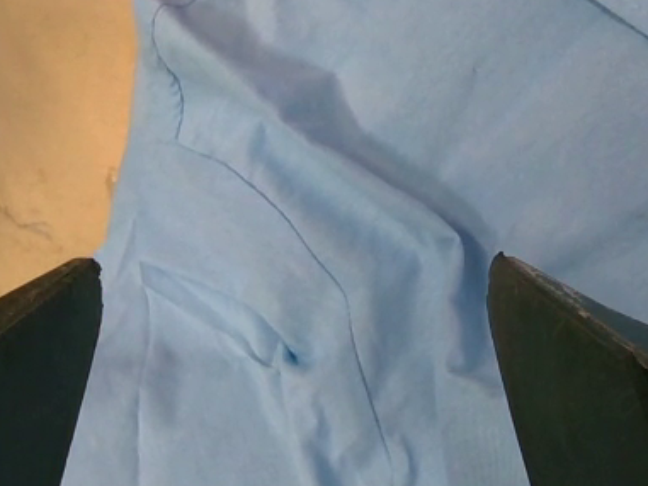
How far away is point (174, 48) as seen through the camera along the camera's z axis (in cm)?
26.8

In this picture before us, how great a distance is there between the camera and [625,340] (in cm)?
9.6

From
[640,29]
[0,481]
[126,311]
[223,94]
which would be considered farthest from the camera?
[126,311]

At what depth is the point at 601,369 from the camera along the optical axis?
0.10 meters

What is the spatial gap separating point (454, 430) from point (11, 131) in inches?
12.34

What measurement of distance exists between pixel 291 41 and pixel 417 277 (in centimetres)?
10.9

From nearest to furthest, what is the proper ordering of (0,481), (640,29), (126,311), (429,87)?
1. (0,481)
2. (640,29)
3. (429,87)
4. (126,311)

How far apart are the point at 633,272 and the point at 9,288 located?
1.114 ft

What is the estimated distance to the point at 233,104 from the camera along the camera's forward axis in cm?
27.5

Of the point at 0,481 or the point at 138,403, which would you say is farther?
the point at 138,403

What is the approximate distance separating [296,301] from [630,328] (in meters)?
0.17

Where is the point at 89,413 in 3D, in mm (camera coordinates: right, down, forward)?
(-101, 73, 288)

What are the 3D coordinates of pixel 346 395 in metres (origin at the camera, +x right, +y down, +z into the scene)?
(0.008, 0.055, 0.249)

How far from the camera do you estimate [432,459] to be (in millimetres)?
249

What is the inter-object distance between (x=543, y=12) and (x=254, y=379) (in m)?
0.18

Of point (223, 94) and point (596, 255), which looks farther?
point (223, 94)

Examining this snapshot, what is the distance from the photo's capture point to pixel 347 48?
0.842 ft

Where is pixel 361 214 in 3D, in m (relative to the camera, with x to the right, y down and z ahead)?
(0.014, -0.011, 0.252)

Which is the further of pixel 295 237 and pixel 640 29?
pixel 295 237

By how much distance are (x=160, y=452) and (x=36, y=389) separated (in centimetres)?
17.9

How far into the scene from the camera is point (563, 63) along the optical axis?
214 mm

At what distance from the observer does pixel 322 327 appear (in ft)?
0.83

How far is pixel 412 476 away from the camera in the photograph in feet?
0.82
